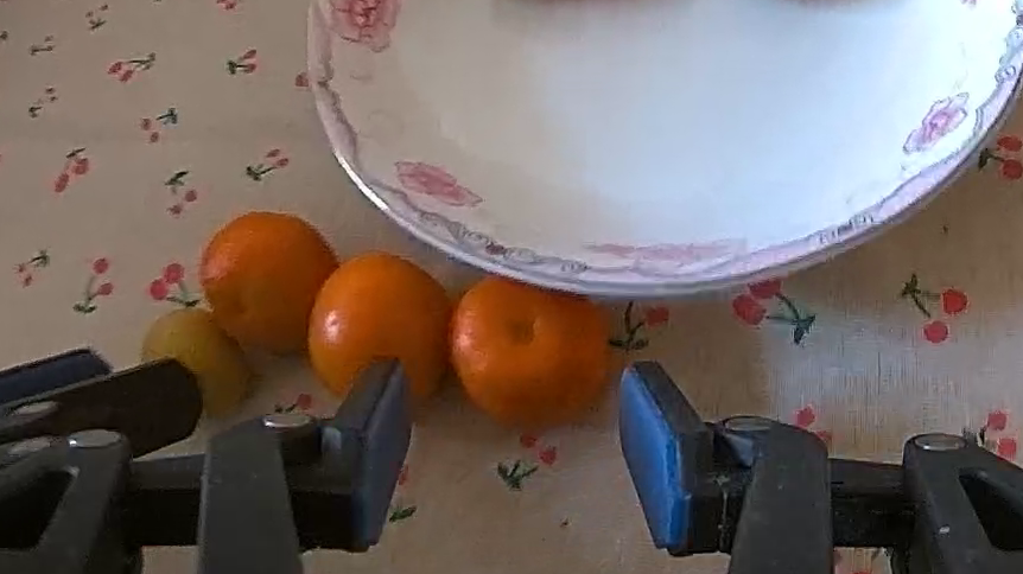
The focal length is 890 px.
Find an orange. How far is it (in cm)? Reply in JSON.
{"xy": [262, 269], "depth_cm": 19.4}
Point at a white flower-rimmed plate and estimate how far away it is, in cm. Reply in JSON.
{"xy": [678, 129], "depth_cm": 20.9}
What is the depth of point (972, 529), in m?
0.067
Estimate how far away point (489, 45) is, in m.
0.236
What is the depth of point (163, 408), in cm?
17.4
